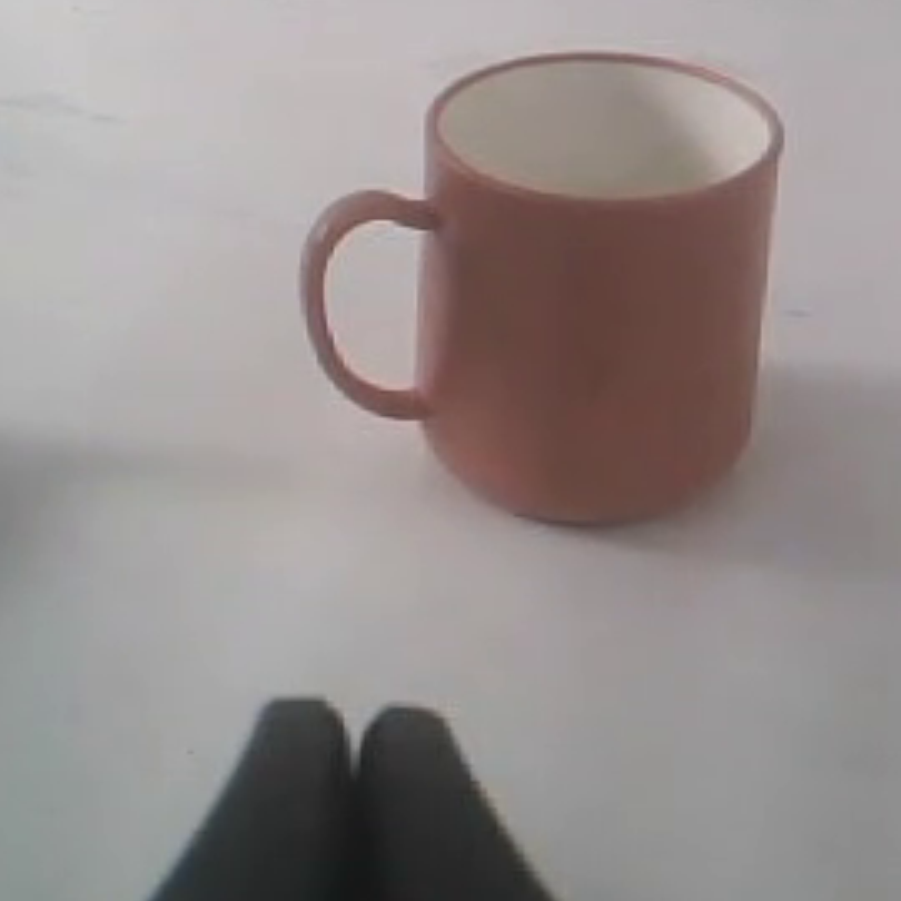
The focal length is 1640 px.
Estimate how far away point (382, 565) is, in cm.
39.3
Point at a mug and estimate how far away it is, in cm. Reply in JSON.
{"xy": [595, 402], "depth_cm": 37.6}
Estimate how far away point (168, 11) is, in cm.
72.6
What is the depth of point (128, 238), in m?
0.543
